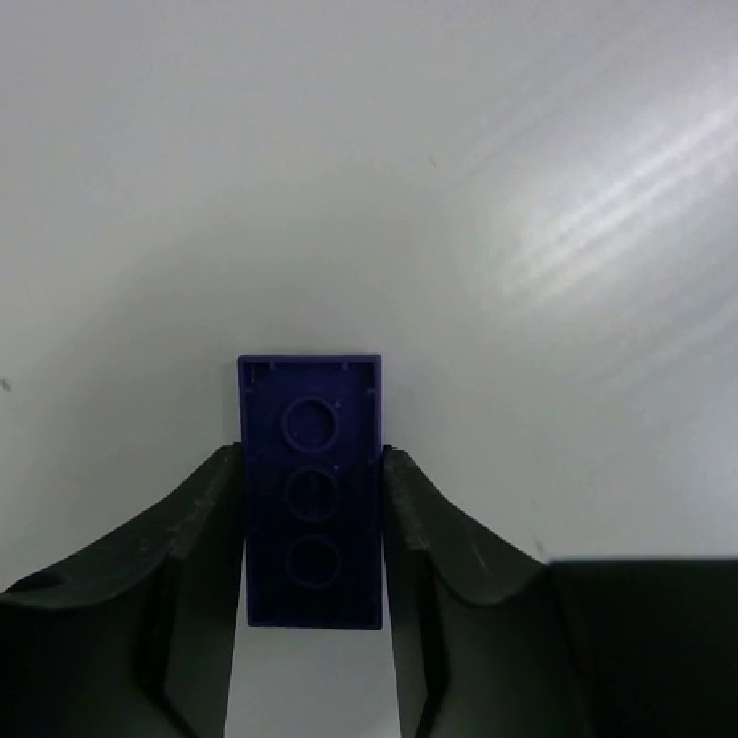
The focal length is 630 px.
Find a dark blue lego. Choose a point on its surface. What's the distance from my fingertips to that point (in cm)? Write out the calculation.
Where the fingertips would meet: at (315, 465), depth ≈ 14.9 cm
Dark blue lego: at (311, 409), depth ≈ 13.9 cm
Ahead = object depth − fingertip depth = 13.9 − 14.9 = -1.0 cm
Right of the fingertips ≈ 0.0 cm
Down from the fingertips ≈ -1.4 cm
Total distance = √(ahead² + right² + down²) = √((-1.0)² + 0.0² + (-1.4)²) = 1.7 cm
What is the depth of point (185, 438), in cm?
15.5
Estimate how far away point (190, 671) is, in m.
0.091
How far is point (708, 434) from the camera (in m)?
0.143
